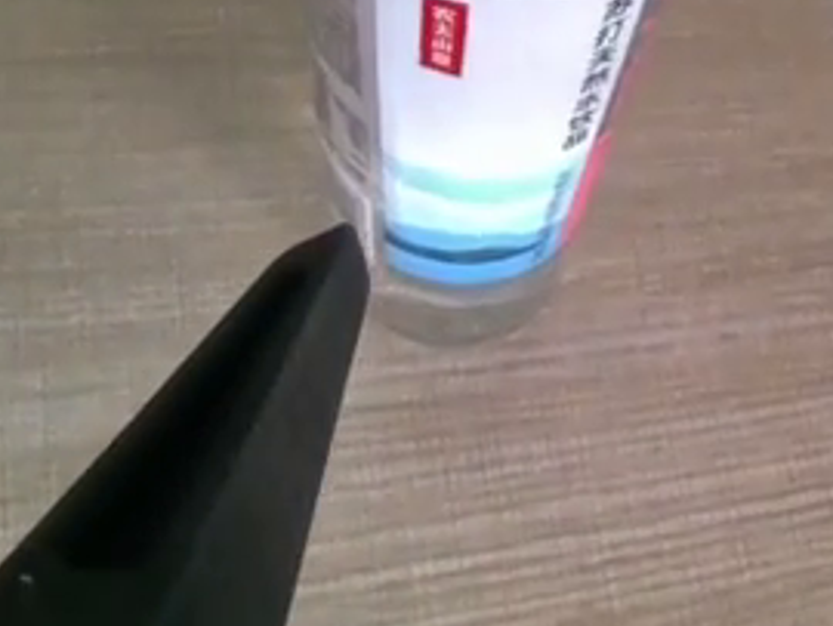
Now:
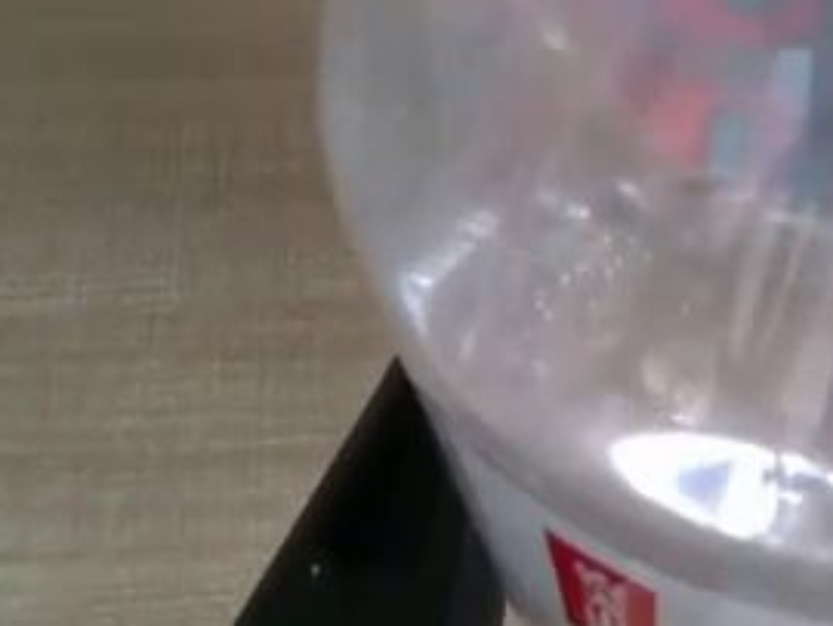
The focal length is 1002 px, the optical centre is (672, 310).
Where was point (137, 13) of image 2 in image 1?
out of view
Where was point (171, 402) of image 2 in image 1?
[13, 10]
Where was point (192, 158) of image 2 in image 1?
out of view
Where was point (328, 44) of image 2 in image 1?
out of view
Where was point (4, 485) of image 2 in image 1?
out of view
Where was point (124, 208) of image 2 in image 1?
out of view
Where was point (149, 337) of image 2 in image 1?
out of view
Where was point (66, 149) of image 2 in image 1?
out of view
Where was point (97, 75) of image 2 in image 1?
out of view
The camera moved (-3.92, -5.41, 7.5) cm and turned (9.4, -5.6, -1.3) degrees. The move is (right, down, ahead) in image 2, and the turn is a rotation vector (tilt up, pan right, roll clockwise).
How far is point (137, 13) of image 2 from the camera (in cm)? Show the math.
Same point in image 1: out of view, so can't triangulate
Depth ≈ 23.9 cm
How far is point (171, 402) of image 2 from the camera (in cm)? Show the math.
Same point in image 1: (13, 10)
Lens distortion: too large to triangulate
Depth ≈ 19.7 cm
